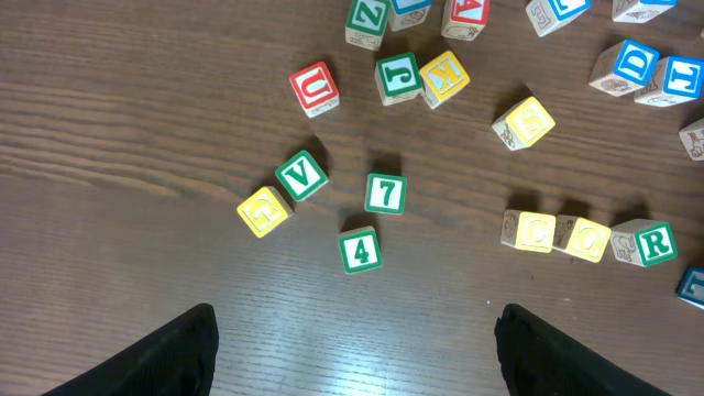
(1) If I tell you to grab whichever is farther left in the image, which do you take, the blue-edged cube at (673,88) or the yellow cube at (265,210)?
Solution: the yellow cube
(2) From the camera's viewpoint, on which side of the green cube at (301,176) is the blue-edged cube at (673,88) located: left or right?
Solution: right
(3) A gripper heading camera-left to come level with the green cube at (301,176) halts here. Which error is this, overshot or stopped short?
Solution: stopped short
(4) In a Cartesian frame with y pointing up over the image, would subtracting the y of the blue-edged cube at (673,88) from the y of the green cube at (301,176) give a negative or positive number?
Solution: negative
(5) Reading the photo as a north-up map, which of the green cube at (301,176) or the blue-edged cube at (673,88) would you reach first when walking in from its southern edge?
Solution: the green cube
